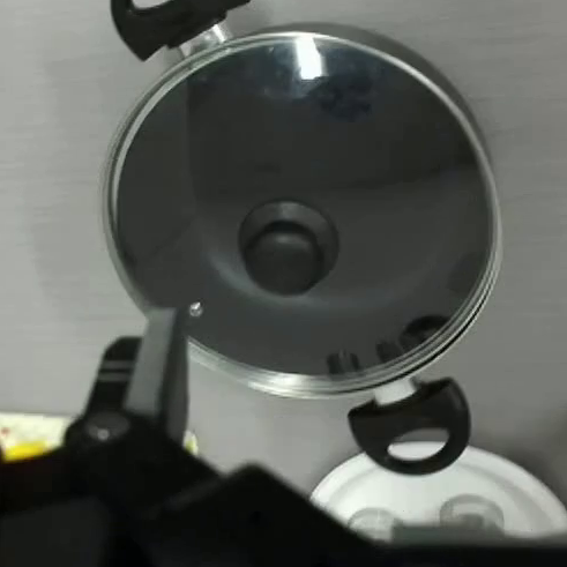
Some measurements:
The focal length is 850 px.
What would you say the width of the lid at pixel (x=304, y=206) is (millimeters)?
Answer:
241
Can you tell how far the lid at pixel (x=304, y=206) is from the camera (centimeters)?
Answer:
49.6
